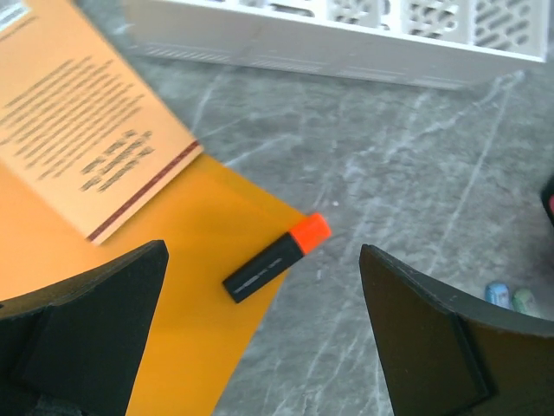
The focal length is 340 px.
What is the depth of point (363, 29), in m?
0.223
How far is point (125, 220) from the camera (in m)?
0.264
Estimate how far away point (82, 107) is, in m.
0.231
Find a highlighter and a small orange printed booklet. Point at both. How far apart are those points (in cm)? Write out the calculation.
Highlighter: pixel (277, 257), depth ≈ 29.2 cm
Small orange printed booklet: pixel (78, 113), depth ≈ 23.0 cm
Difference across the image ≈ 17.4 cm
Depth difference = 29.2 − 23.0 = 6.2 cm
Total distance = √(difference across the image² + depth difference²) = √(17.4² + 6.2²) = 18.5 cm
